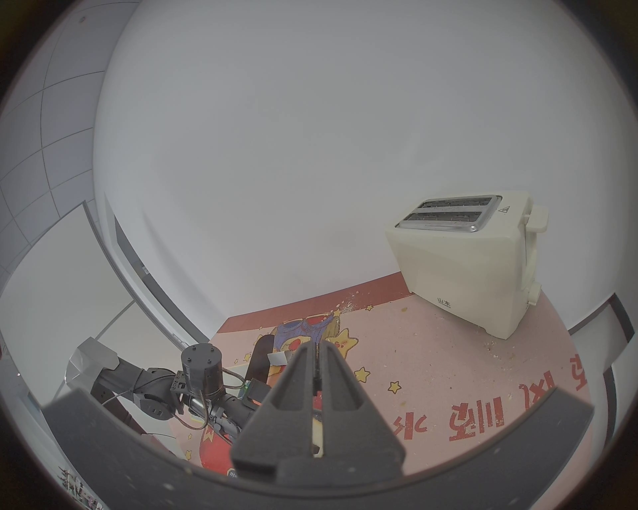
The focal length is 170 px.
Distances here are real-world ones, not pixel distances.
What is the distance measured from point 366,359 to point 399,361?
0.063 meters

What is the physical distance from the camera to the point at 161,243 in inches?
30.57

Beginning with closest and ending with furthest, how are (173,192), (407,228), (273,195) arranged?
1. (407,228)
2. (273,195)
3. (173,192)

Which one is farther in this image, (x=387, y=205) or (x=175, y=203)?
(x=175, y=203)

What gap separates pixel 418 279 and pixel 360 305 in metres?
0.170

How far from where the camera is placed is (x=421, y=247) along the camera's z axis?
22.9 centimetres

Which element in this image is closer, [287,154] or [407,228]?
[407,228]

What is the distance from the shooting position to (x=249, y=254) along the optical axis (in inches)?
22.34

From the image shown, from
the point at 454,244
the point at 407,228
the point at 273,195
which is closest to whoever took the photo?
the point at 454,244

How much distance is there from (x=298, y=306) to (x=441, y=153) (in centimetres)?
58.3

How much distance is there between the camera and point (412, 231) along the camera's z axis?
24.2 centimetres

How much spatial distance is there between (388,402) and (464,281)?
20.0 centimetres

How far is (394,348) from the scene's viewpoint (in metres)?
0.265

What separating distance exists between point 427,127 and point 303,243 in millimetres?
401

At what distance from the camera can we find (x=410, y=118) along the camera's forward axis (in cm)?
24.9

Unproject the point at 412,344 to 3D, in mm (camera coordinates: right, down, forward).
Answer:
(157, 150, 251)

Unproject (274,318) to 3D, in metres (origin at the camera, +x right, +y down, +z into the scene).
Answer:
(-0.166, 0.234, 0.603)

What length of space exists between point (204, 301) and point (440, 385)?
3.798ft

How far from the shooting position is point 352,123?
28.8 centimetres

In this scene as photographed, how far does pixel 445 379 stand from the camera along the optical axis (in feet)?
0.563

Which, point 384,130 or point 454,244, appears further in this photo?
point 384,130

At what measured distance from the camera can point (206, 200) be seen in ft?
1.652

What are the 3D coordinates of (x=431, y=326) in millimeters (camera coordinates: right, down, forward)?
(194, 124, 255)
